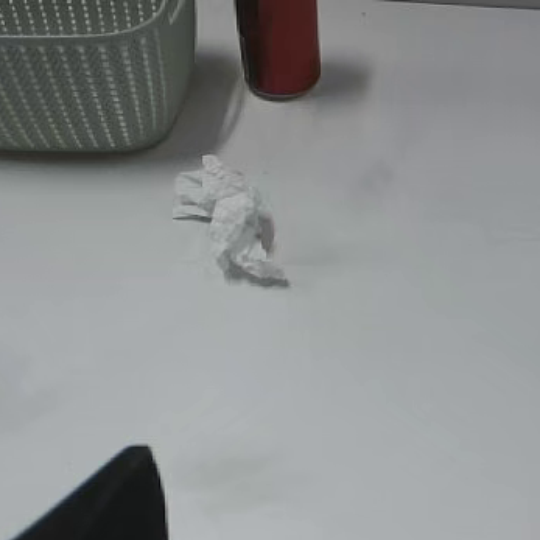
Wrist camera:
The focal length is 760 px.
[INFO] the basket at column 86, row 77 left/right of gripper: Left.
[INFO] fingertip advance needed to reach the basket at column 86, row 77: 368 mm.
